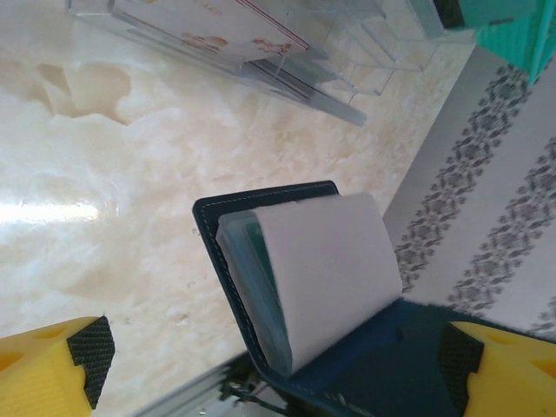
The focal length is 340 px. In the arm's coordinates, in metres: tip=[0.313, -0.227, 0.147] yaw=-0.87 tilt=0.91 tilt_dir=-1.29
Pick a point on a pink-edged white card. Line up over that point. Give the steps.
Pink-edged white card: pixel (230, 29)
Spot straight below the gripper: (57, 154)
Offset right in the image ~ 0.079 m
Offset up in the image ~ 0.042 m
Image right, in the arm's axes = (cos(yaw), sin(yaw)) = (cos(-0.87), sin(-0.87)) = (0.645, -0.764)
Image up, in the arm's axes = (-sin(yaw), cos(yaw)) = (0.764, 0.645)
Move = offset right * image right + offset up * image up = 0.079 * (0.645, -0.764) + 0.042 * (0.764, 0.645) = (0.083, -0.033) m
Target = tip + move = (0.313, -0.227) + (0.083, -0.033) = (0.396, -0.260) m
Distance to move = sqrt(0.083**2 + (-0.033)**2) = 0.089 m
Lined up already (within 0.02 m)? 0.089 >= 0.02, so no
